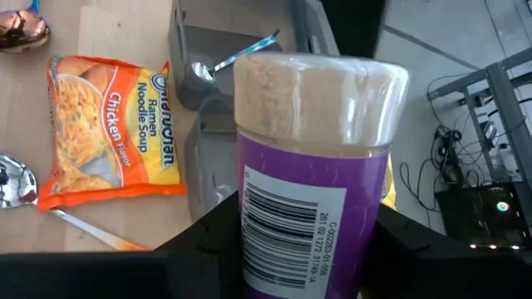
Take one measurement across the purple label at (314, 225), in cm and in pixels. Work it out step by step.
True span ≈ 3.3 cm
Edges: (242, 215), (371, 233)
Apparent span = √((371 - 242)² + (233 - 215)²) = 130 px
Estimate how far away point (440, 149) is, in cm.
226.0
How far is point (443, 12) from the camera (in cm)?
307.3
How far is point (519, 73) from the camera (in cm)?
218.9
